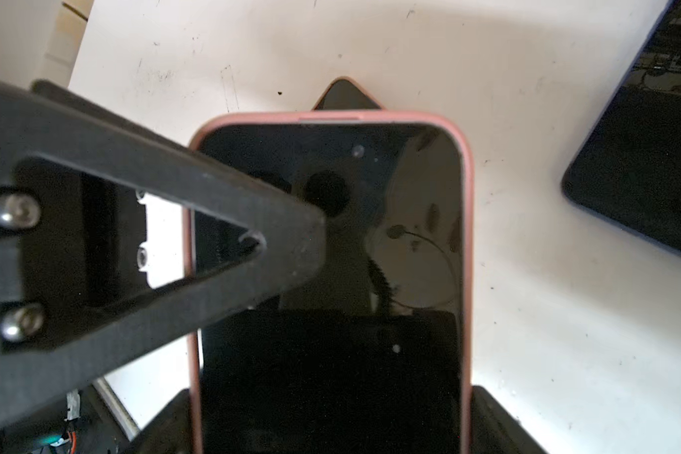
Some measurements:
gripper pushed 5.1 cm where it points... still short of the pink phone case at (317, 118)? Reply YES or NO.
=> NO
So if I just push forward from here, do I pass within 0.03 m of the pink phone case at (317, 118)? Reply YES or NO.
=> NO
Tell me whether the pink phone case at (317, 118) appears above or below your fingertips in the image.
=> above
